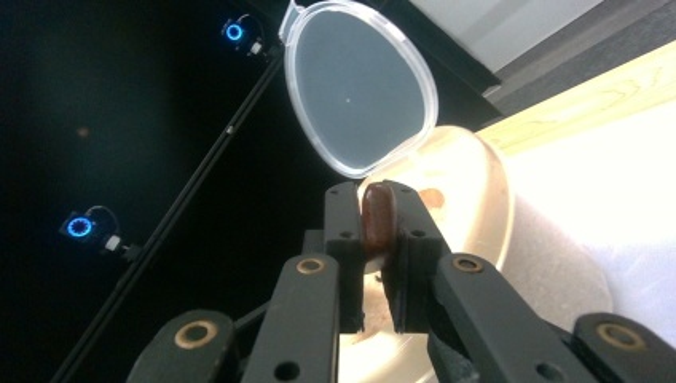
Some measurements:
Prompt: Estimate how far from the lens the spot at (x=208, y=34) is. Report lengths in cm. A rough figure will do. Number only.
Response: 123

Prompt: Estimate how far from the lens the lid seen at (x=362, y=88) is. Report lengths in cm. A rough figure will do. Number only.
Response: 25

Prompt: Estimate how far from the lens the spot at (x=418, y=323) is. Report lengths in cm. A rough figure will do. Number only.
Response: 8

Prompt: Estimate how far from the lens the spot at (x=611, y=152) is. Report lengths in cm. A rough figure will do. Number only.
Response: 30

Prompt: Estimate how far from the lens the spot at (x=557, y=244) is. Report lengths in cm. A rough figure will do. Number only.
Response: 20

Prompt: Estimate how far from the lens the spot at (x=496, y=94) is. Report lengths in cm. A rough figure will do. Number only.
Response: 179

